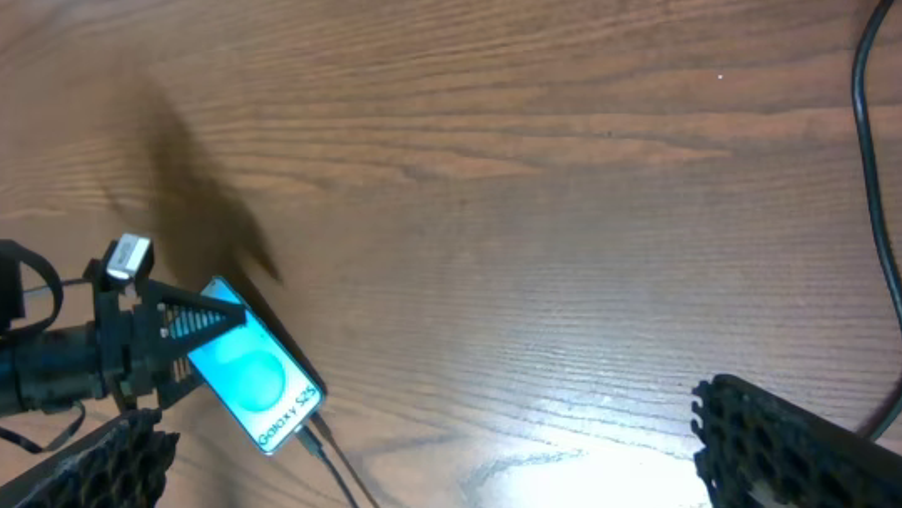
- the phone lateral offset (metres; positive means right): -0.114
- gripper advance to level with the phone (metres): 0.268
